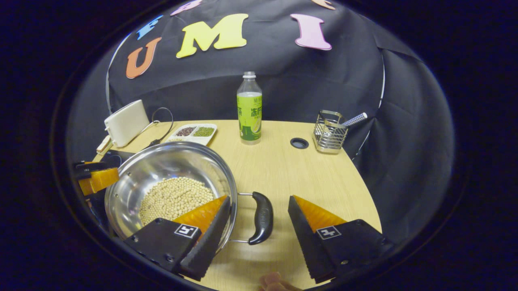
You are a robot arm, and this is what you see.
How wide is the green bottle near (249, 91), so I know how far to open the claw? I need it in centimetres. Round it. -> about 6 centimetres
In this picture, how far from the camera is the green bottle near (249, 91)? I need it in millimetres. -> about 278 millimetres
